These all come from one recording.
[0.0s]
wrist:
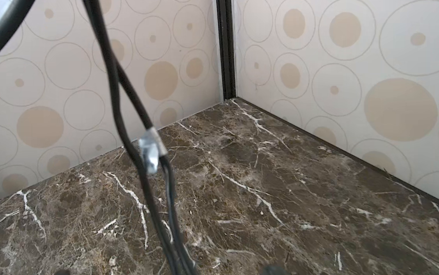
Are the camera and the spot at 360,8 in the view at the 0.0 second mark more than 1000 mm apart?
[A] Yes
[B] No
B
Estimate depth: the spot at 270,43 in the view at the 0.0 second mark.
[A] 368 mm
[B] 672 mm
B
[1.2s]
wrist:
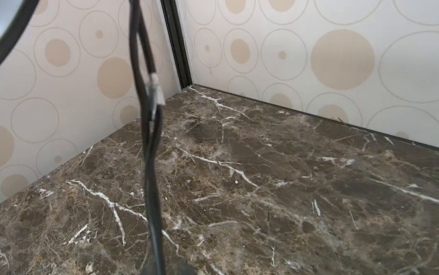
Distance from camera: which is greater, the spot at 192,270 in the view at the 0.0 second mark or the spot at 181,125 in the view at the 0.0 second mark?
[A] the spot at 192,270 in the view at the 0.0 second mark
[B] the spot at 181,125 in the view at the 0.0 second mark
B
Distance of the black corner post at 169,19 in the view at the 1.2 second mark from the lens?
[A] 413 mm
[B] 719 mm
B
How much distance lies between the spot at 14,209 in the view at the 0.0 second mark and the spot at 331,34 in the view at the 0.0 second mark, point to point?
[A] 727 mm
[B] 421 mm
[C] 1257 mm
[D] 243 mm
A
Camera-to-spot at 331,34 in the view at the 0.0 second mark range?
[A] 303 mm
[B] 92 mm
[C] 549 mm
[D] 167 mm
C
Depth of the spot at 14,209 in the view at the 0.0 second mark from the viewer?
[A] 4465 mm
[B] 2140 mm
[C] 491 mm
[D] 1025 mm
C
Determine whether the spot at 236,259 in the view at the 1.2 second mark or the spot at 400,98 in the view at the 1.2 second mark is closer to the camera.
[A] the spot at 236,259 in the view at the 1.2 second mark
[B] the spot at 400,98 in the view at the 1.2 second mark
A
